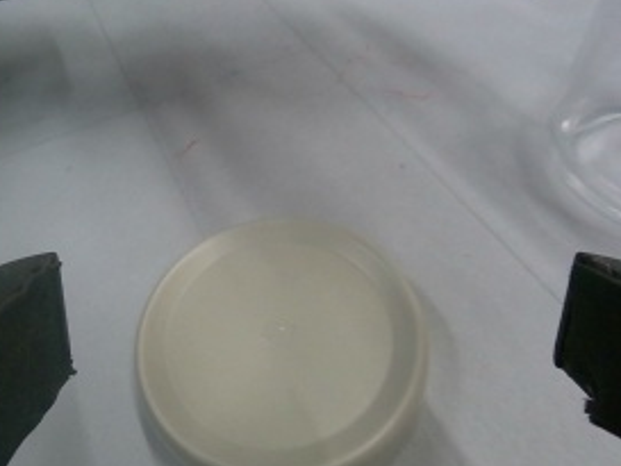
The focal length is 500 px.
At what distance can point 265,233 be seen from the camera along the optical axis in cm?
15.8

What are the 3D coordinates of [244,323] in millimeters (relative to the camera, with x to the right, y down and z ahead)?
(-19, 26, 139)

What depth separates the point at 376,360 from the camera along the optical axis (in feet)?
0.432

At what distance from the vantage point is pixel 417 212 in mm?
188

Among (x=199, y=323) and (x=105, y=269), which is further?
(x=105, y=269)

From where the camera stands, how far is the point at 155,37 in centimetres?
27.0

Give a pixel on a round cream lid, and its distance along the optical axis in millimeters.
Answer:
[283,355], 133 millimeters

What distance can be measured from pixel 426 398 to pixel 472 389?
0.014 meters

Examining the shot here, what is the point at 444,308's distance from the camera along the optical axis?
162mm

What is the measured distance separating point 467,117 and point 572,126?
41mm

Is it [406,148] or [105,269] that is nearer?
[105,269]

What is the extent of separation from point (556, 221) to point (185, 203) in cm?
13.7

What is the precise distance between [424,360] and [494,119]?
0.129 meters

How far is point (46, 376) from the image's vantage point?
0.073 meters

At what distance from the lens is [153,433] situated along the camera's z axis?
139 millimetres

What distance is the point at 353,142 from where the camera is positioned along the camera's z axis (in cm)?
21.2

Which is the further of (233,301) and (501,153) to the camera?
(501,153)

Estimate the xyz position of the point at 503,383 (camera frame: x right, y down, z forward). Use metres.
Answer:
(0.055, 0.043, 0.147)
